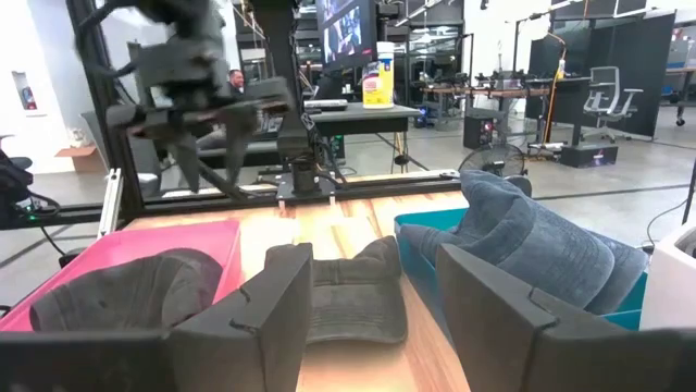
**Question:** In the left-right direction, how far is the blue bin at (440, 219) from the fingers?
A) 122 millimeters left
B) 122 millimeters right
**Answer:** B) 122 millimeters right

**Question:** Give the along-axis distance from the fingertip plane to the brim at (359, 314).
A) 504 millimeters
B) 106 millimeters
C) 299 millimeters
D) 178 millimeters
**Answer:** D) 178 millimeters

**Question:** what's the forward distance to the blue bin at (440, 219) from the fingertips along the tool axis
A) 734 millimeters
B) 352 millimeters
**Answer:** B) 352 millimeters

**Question:** State the up/down offset of the brim at (359, 314) from the gripper's pointing line in the gripper's own frame.
A) 165 millimeters down
B) 165 millimeters up
**Answer:** A) 165 millimeters down

